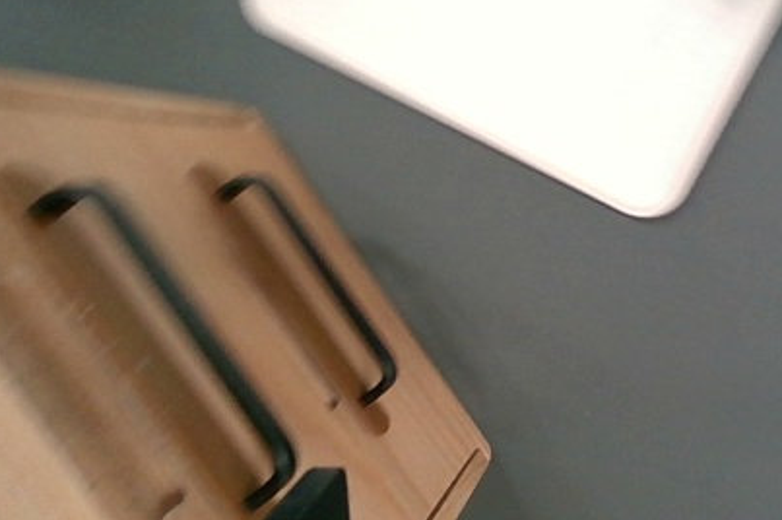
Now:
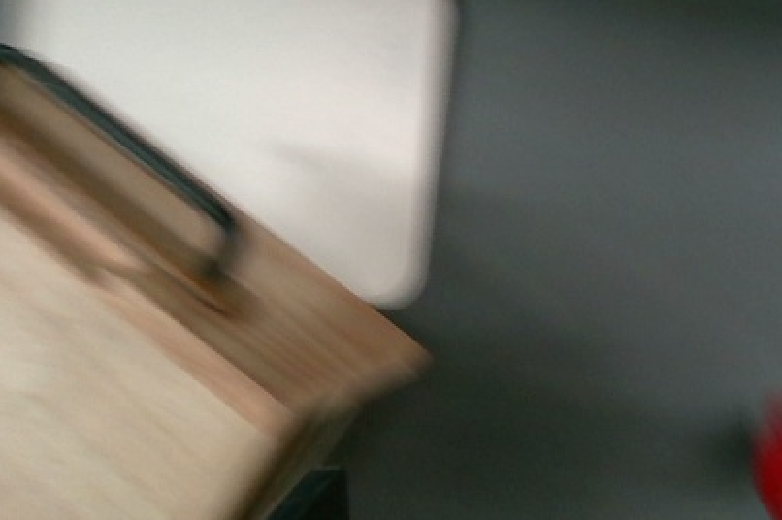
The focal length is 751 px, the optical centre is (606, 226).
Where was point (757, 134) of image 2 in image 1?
out of view
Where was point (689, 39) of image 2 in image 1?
out of view
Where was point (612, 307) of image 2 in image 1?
out of view
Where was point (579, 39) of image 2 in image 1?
out of view
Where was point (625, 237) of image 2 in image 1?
out of view
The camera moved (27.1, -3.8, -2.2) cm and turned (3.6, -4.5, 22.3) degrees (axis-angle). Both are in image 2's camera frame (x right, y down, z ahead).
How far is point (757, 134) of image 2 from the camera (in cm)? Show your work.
Match in image 1: out of view, so can't triangulate
Depth by eye ~ 55.9 cm
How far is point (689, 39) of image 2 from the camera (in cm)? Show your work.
Match in image 1: out of view, so can't triangulate
Depth by eye ~ 56.2 cm
